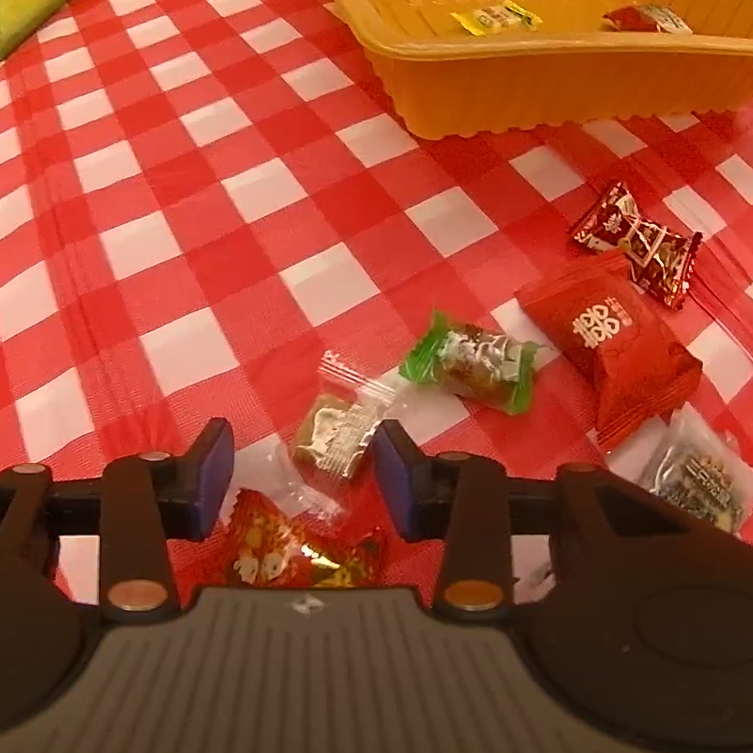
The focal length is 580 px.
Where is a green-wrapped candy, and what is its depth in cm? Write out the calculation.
Location: (471, 364)
Endpoints: (461, 396), (483, 328)
Span in pixels = sqrt((483 - 461)^2 + (396 - 328)^2) = 71 px
Real span ≈ 2.3 cm
Distance from the camera = focal length * real span / span in pixels = 580 * 2.3 / 71 = 18.8 cm
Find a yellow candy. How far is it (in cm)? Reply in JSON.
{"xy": [494, 15], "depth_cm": 27.9}
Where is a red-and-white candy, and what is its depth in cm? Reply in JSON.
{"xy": [638, 243], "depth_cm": 19.3}
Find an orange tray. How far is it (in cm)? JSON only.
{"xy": [552, 88], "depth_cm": 21.5}
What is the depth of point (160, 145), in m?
0.258
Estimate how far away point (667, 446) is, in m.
0.143
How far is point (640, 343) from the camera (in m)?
0.157
